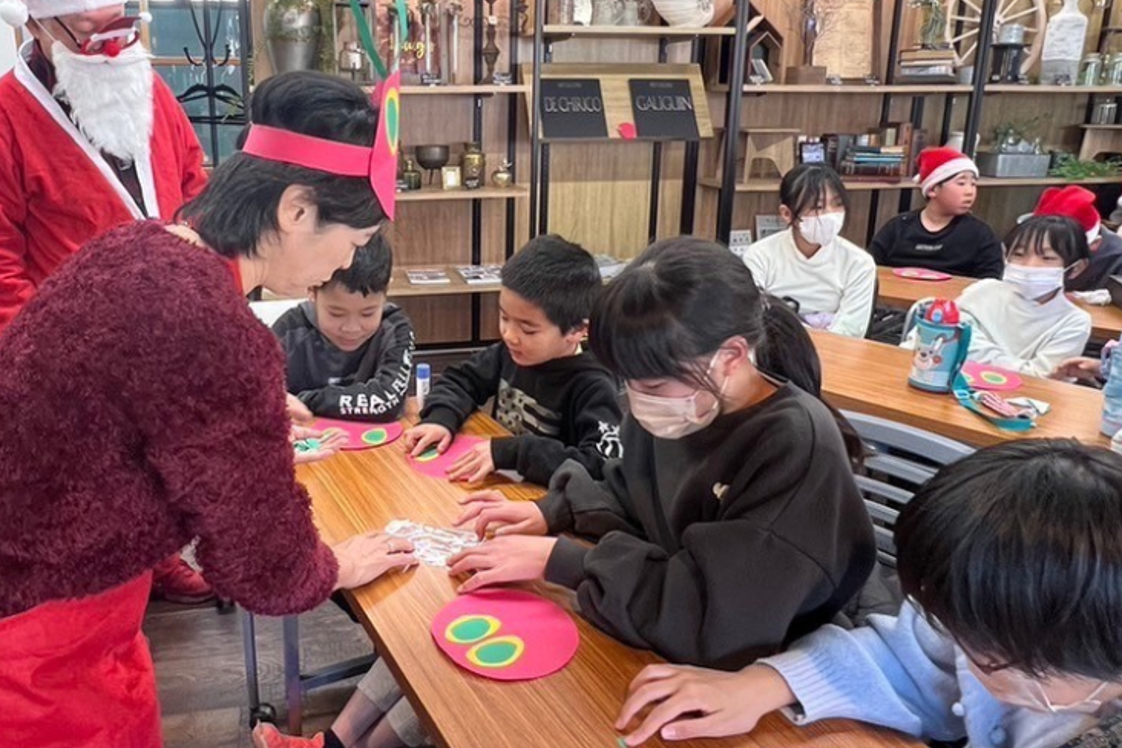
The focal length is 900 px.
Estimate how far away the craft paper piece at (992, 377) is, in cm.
227.9
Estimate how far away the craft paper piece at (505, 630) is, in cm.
116.9
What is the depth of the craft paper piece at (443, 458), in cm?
175.2
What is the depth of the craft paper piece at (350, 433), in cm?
188.8
